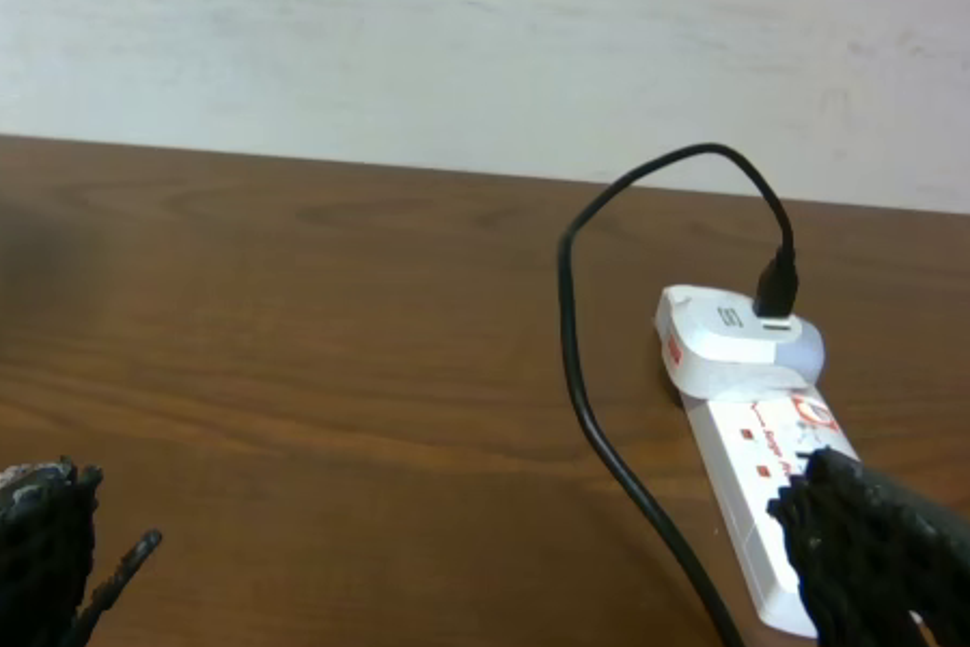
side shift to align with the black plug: 17 centimeters right
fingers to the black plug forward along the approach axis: 23 centimeters
